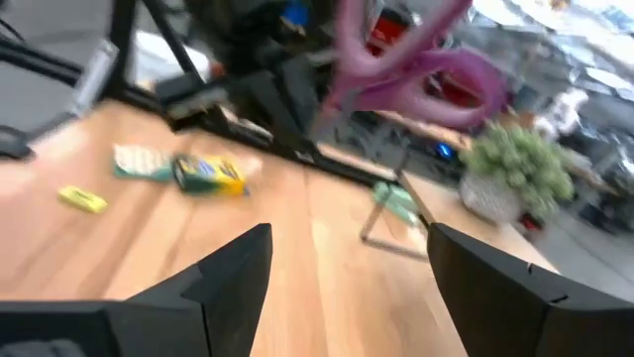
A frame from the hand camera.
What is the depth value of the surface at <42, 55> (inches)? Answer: It's about 24.2in away.
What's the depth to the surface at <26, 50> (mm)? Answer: The camera is 605mm from the surface at <26, 50>.
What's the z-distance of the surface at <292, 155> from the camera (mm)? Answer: Looks like 736mm.
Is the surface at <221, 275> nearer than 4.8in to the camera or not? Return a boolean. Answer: True
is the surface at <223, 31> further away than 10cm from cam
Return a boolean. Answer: True
